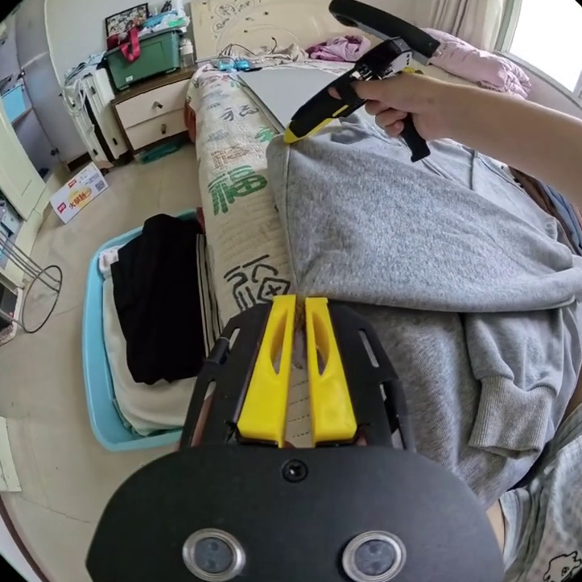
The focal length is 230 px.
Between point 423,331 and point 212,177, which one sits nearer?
point 423,331

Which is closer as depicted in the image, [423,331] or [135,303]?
[423,331]

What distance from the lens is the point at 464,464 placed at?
0.118m

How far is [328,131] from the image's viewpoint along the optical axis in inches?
13.99

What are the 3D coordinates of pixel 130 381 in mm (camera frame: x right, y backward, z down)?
(-337, -381, 187)

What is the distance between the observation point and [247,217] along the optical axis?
0.911 feet

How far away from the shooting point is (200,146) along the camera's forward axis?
453 millimetres

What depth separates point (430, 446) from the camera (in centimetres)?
12.7

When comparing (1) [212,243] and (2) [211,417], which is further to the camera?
(1) [212,243]

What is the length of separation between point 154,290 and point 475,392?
52.2 cm

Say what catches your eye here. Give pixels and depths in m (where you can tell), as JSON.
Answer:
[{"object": "blue basket", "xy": [92, 350]}, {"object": "gray zip-neck long sleeve", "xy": [410, 221]}, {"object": "patterned bed cover", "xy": [233, 181], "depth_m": 0.323}]

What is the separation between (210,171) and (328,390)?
16.59 inches

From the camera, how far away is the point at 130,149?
1103mm

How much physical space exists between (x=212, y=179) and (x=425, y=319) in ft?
1.237

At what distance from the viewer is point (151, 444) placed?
303 millimetres

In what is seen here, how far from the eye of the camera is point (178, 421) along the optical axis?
0.335m

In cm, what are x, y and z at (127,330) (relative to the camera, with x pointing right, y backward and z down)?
(-33.6, -39.1, 7.9)
